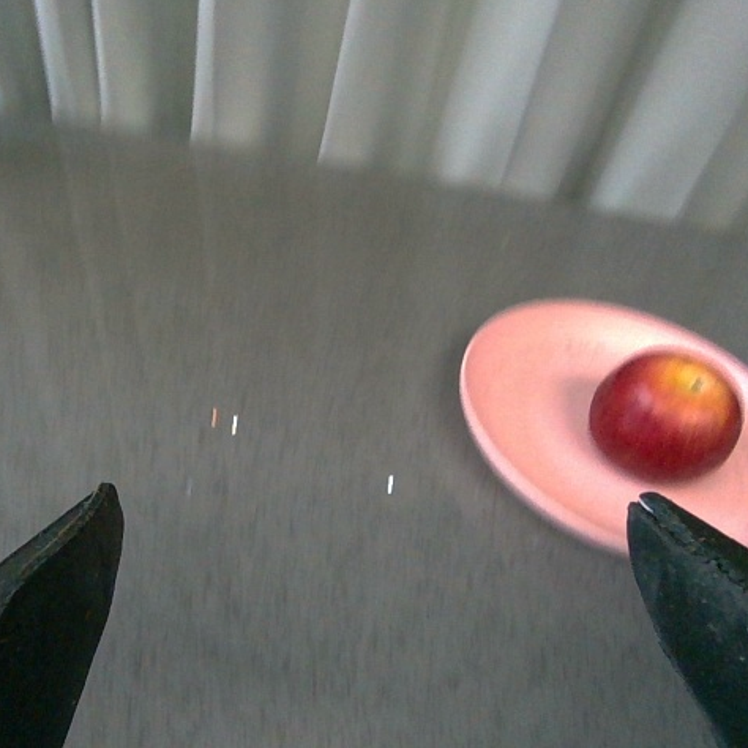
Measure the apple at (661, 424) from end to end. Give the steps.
True span: about 7.7 cm
Endpoints: (636, 475), (696, 357)
Apparent span = sqrt((696 - 636)^2 + (475 - 357)^2) = 132 px
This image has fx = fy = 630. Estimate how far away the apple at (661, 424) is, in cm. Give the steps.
Depth = focal length * true span / apparent span = 630 * 7.7 / 132 = 36.8 cm
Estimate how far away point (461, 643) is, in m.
0.306
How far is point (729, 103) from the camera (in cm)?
59.1
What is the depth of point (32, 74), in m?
0.742
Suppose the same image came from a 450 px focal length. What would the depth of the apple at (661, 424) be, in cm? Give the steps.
Depth = focal length * true span / apparent span = 450 * 7.7 / 132 = 26.2 cm
